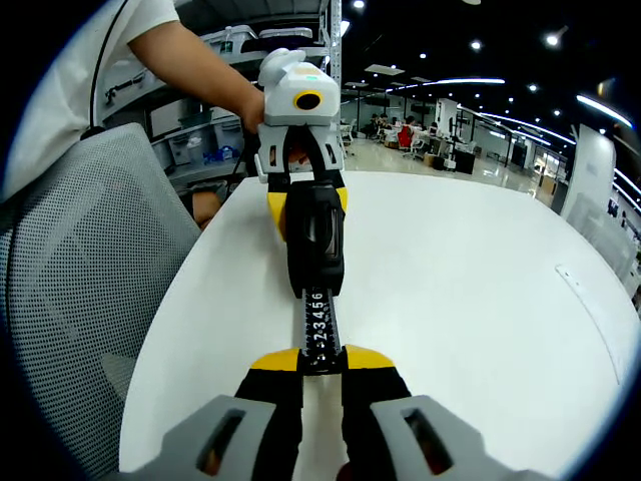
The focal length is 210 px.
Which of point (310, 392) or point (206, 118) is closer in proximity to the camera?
point (310, 392)

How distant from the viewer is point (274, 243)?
25.7 centimetres

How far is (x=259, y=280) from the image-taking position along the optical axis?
0.668 ft

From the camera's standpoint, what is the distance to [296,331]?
0.157 metres

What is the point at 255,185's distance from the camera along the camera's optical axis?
445 millimetres

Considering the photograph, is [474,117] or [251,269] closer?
[251,269]

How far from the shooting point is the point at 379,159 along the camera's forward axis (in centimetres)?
388.0

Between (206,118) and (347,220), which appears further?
(206,118)

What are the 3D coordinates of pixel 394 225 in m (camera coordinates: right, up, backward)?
(0.102, 0.032, -0.295)

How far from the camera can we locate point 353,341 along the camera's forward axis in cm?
14.9

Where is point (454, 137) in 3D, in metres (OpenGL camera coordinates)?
(3.018, 2.556, -3.739)

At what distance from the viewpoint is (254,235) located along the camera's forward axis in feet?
0.887

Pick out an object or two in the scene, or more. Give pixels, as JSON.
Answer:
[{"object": "mesh chair", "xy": [70, 261]}]

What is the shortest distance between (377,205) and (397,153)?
195.47 inches

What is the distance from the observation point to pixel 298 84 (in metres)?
0.149

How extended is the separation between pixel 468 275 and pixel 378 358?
18.4 cm

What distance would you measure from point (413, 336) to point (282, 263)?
0.149 meters

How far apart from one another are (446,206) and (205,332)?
1.421ft
